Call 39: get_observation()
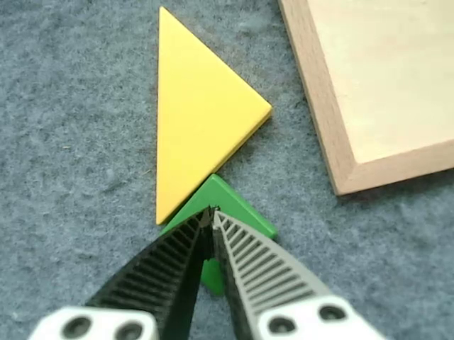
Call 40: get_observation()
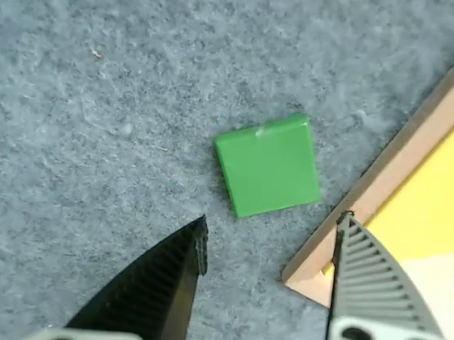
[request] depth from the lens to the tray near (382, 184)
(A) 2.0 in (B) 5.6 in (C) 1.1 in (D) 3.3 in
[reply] B
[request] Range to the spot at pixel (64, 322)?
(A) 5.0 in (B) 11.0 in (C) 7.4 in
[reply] C
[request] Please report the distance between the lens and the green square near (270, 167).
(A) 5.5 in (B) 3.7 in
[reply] A
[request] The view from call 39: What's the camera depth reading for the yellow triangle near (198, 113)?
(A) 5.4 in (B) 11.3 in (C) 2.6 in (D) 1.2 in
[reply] A
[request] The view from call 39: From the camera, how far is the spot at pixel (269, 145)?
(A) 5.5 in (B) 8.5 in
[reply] A
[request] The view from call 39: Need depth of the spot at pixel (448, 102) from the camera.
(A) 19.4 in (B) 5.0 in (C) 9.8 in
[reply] B
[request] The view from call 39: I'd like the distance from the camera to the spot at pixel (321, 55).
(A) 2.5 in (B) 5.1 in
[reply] B
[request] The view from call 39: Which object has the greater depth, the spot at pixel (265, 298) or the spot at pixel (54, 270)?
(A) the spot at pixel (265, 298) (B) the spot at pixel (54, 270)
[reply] B
